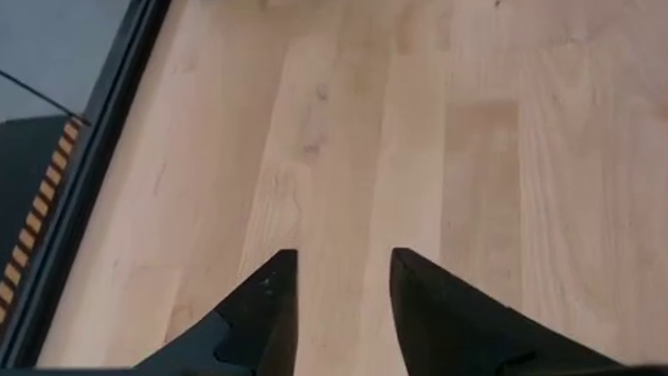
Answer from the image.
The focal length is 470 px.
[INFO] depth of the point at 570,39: 334mm
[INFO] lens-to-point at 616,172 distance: 286mm
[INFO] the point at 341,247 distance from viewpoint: 316mm
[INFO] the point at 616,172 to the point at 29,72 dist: 2392mm
